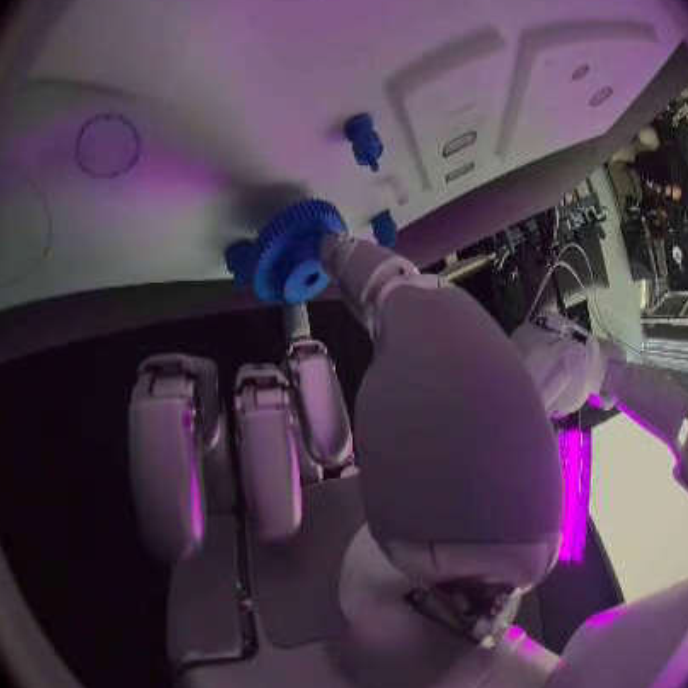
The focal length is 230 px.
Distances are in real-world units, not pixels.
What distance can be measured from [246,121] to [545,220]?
887mm

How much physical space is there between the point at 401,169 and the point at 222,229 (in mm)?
122

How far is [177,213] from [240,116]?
2.10 inches

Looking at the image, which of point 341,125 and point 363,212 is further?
point 363,212

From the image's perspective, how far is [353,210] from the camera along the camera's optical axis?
0.569ft

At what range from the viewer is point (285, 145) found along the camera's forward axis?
3.50 inches

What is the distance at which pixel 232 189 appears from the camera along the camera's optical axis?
9.9cm

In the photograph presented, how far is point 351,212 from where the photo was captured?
17.5 centimetres

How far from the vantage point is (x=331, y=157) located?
109 mm

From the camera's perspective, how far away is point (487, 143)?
4.74 inches

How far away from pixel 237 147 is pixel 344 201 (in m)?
0.094

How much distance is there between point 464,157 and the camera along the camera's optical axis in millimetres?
133

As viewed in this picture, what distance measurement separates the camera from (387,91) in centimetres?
7.6

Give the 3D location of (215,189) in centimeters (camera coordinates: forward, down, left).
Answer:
(9.3, -5.9, 6.3)

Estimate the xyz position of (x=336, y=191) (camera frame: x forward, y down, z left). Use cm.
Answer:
(14.1, -8.1, 0.6)

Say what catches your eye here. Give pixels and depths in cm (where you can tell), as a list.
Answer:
- gear [292, 252]
- board [215, 51]
- standing blue peg [365, 138]: 9.0 cm

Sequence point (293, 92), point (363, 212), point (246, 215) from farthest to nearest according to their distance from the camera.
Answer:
point (363, 212), point (246, 215), point (293, 92)

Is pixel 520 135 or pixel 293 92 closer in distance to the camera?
pixel 293 92
